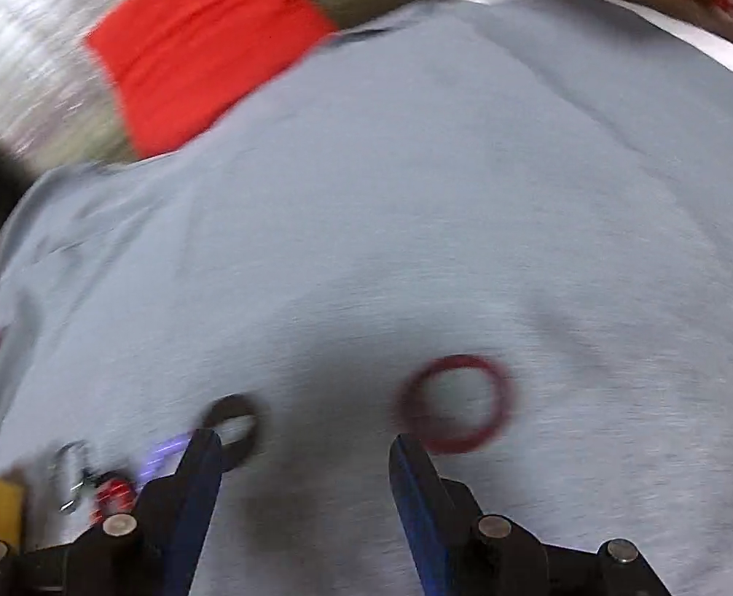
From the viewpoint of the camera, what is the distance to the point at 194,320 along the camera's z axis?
0.306m

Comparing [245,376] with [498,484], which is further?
[245,376]

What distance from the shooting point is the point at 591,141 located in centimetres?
23.4

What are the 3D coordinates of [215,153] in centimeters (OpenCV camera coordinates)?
(-17.3, -17.2, 48.4)

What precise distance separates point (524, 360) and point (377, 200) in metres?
0.150

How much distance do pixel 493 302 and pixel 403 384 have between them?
0.192ft

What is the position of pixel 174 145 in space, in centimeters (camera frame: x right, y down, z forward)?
(-30.4, -25.3, 64.9)

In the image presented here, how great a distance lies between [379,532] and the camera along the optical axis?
168 mm

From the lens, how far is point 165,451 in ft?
0.791

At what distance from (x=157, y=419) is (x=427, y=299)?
0.188 metres

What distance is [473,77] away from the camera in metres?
0.323

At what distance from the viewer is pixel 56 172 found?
56.7cm

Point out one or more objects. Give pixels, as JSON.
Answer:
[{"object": "black ring", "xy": [233, 427]}, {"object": "dark red ring", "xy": [457, 404]}]

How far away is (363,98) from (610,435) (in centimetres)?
35.0

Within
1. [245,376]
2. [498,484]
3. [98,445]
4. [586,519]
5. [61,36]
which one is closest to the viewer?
[586,519]

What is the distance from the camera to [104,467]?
264 millimetres

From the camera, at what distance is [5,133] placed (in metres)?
0.745

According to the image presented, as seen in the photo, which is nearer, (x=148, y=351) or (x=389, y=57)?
(x=148, y=351)
